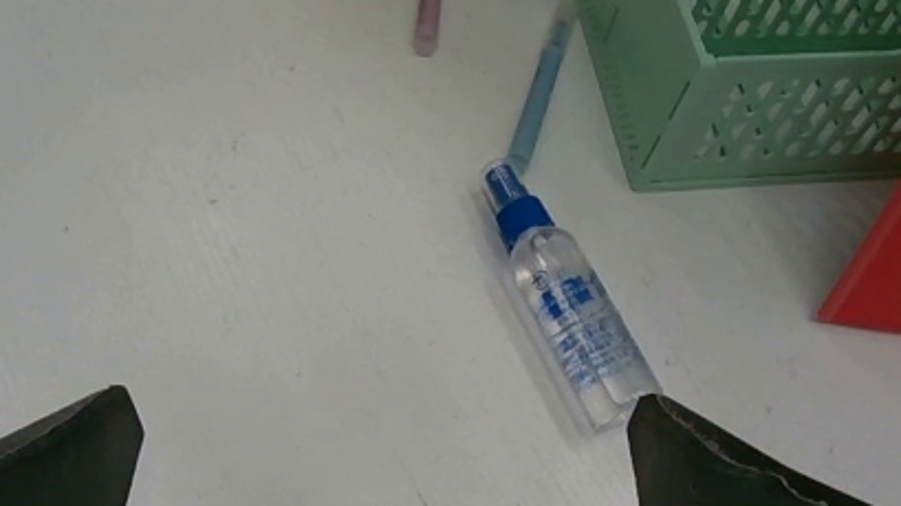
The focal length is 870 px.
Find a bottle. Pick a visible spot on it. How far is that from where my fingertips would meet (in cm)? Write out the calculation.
Where the fingertips would meet: at (382, 415), depth: about 14.9 cm
Bottle: at (587, 339), depth: about 35.8 cm
Ahead = object depth - fingertip depth = 35.8 - 14.9 = 20.9 cm
Right of the fingertips: about 7.6 cm
Down from the fingertips: about -0.8 cm
Total distance = sqrt(ahead^2 + right^2 + down^2) = sqrt(20.9^2 + 7.6^2 + (-0.8)^2) = 22.3 cm
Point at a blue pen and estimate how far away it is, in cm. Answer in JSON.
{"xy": [538, 97], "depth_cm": 44.0}
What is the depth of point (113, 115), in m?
0.415
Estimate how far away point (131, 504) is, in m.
0.330
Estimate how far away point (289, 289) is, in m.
0.380
